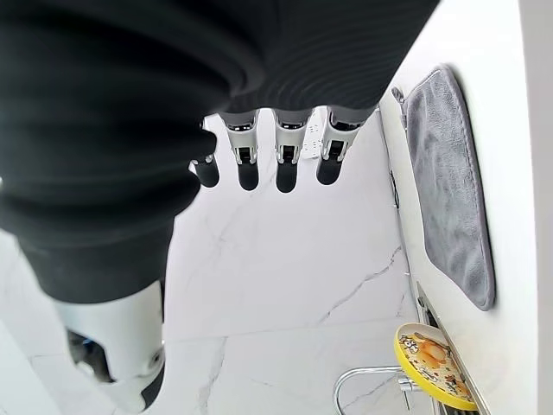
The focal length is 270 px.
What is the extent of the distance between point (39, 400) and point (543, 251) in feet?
5.870

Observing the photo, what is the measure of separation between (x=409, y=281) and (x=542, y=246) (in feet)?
2.188

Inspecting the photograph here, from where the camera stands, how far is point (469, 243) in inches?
11.39

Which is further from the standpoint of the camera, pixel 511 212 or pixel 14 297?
pixel 14 297

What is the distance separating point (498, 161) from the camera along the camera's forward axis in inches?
8.53

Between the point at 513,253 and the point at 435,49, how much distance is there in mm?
235

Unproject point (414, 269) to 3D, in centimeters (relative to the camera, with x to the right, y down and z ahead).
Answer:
(38.6, 11.9, 69.9)

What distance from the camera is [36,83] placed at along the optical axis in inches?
1.56

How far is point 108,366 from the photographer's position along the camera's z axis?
0.067 meters

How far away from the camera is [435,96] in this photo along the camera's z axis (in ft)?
1.003

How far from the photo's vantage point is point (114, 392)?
0.072 meters

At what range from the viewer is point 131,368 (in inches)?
2.77

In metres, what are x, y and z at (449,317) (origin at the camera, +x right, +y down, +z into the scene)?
(0.299, 0.152, 0.439)

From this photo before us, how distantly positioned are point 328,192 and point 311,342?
21.59 inches

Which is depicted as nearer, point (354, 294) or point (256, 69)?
point (256, 69)

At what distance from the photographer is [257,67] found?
6.3 centimetres

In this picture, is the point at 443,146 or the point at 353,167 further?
the point at 353,167
